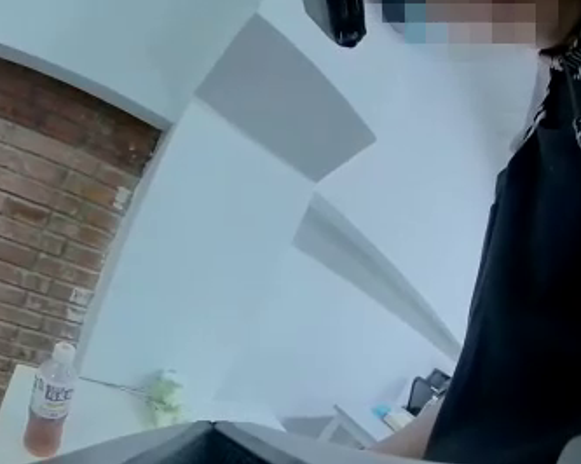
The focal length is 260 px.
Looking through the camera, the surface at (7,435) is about 17.4 cm away.
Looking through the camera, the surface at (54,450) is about 20.8 cm away.
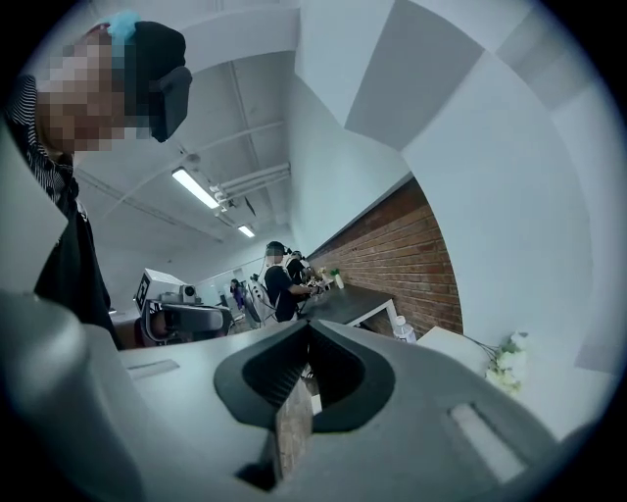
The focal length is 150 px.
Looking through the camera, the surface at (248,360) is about 5.2 cm away.
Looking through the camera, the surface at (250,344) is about 6.4 cm away.
